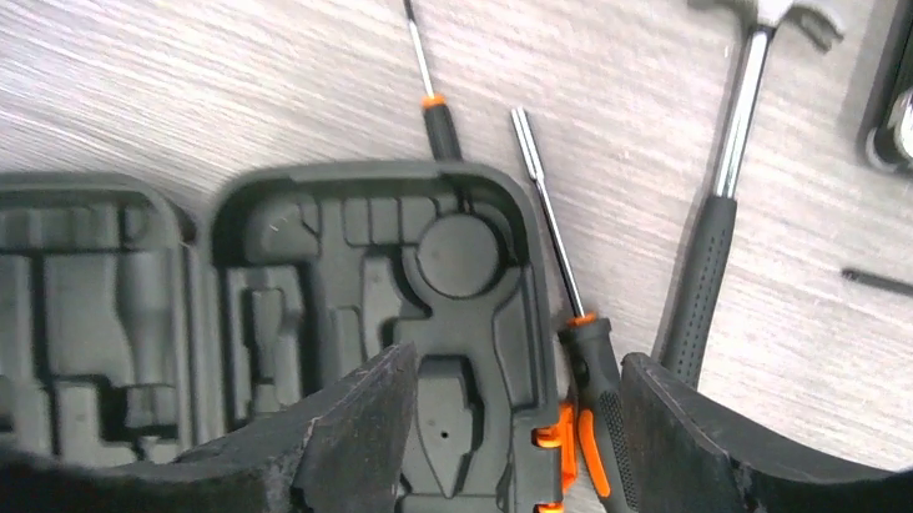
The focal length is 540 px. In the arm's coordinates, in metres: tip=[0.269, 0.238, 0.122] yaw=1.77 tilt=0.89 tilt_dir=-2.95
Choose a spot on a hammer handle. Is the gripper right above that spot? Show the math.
Hammer handle: at (716, 217)
Going straight down, the gripper lands at: (517, 342)
Gap right in the picture ≈ 0.092 m
Gap up in the picture ≈ 0.056 m
Picture right, in the arm's axes = (cos(yaw), sin(yaw)) = (cos(1.77), sin(1.77)) = (-0.198, 0.980)
Picture up, in the arm's axes = (-sin(yaw), cos(yaw)) = (-0.980, -0.198)
Move = gap right * picture right + gap up * picture up = 0.092 * (-0.198, 0.980) + 0.056 * (-0.980, -0.198) = (-0.073, 0.079) m
Target = tip + move = (0.269, 0.238) + (-0.073, 0.079) = (0.196, 0.317) m
Length of the move = sqrt((-0.073)^2 + 0.079^2) = 0.108 m
Lined up (within 0.02 m)? 0.108 >= 0.02, so no
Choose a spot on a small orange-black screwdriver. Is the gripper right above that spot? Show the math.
Small orange-black screwdriver: at (440, 130)
Going straight down, the gripper lands at: (517, 342)
Gap right in the picture ≈ -0.037 m
Gap up in the picture ≈ 0.096 m
Picture right, in the arm's axes = (cos(yaw), sin(yaw)) = (cos(1.77), sin(1.77)) = (-0.198, 0.980)
Picture up, in the arm's axes = (-sin(yaw), cos(yaw)) = (-0.980, -0.198)
Move = gap right * picture right + gap up * picture up = -0.037 * (-0.198, 0.980) + 0.096 * (-0.980, -0.198) = (-0.087, -0.055) m
Target = tip + move = (0.269, 0.238) + (-0.087, -0.055) = (0.182, 0.183) m
Length of the move = sqrt((-0.087)^2 + (-0.055)^2) = 0.103 m
Lined up (within 0.02 m)? 0.103 >= 0.02, so no
